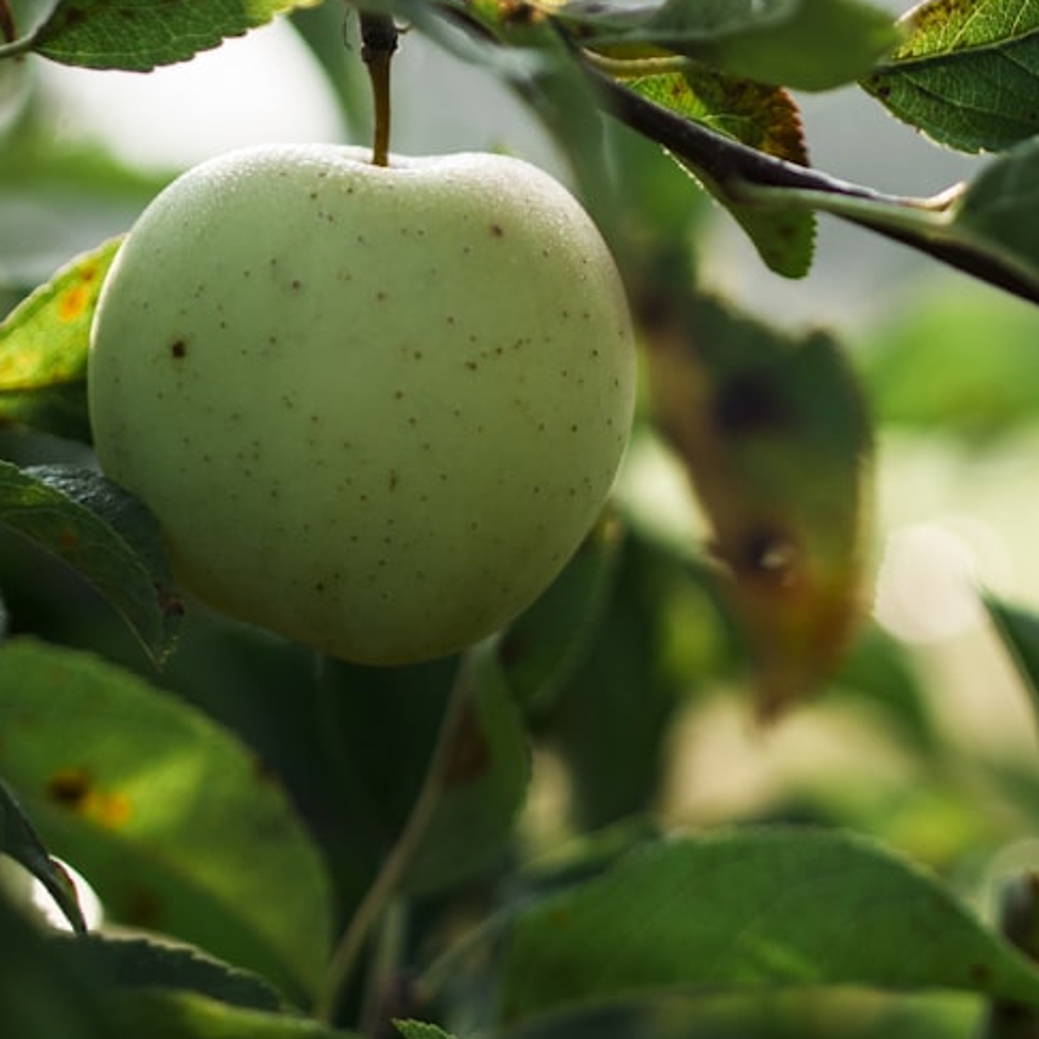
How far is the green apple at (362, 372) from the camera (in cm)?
37.9
